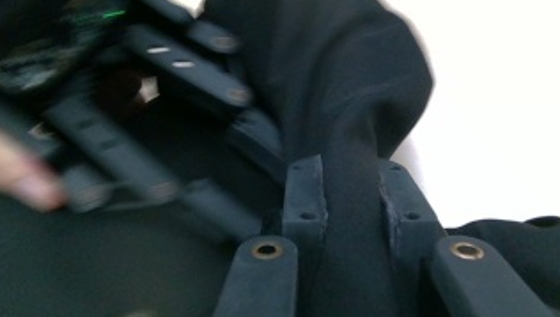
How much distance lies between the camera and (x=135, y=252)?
0.515ft

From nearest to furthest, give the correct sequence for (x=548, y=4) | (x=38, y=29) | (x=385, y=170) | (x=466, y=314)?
(x=466, y=314), (x=385, y=170), (x=38, y=29), (x=548, y=4)

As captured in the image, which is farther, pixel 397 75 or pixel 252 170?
pixel 252 170

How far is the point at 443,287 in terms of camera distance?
6.0cm

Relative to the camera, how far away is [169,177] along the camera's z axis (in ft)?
0.448

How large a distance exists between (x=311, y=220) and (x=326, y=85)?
5.8 cm

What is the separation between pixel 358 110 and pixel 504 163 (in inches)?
3.59

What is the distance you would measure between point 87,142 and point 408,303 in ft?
0.371

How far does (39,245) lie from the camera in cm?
16.7

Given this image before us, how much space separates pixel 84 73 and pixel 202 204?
6.8cm

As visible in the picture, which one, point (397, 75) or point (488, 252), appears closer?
point (488, 252)

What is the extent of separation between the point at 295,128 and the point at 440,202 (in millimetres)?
76

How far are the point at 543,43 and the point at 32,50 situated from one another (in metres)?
0.218

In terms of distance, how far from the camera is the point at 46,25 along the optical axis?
136 millimetres

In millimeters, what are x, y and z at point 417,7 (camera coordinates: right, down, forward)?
(81, -88, 221)

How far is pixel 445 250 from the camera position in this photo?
0.213ft

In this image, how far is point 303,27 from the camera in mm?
141

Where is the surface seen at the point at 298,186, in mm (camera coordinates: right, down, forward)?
(5, 7, 91)

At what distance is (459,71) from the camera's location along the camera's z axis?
18.9 centimetres

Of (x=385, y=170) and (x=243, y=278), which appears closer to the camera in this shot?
(x=243, y=278)

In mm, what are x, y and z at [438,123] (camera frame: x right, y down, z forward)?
(75, -17, 178)

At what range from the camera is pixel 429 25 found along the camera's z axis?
0.692ft

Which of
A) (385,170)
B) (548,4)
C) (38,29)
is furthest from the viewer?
(548,4)
